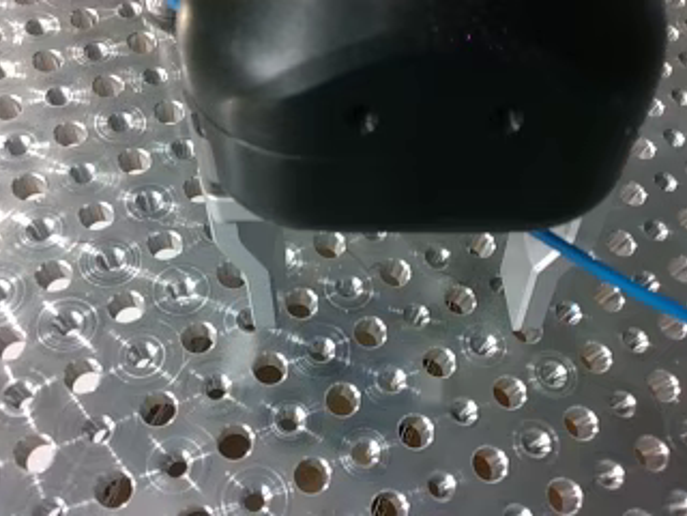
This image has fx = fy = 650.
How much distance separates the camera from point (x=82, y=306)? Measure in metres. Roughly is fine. It's about 0.17 m away.
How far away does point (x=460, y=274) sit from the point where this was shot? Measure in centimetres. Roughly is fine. I'd say 19 cm.
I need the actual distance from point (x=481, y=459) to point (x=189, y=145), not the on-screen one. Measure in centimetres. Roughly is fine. Just about 12 cm.
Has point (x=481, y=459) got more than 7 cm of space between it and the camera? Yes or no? yes
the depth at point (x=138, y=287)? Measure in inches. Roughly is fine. 7 in from the camera.
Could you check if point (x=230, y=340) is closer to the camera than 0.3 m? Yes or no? yes
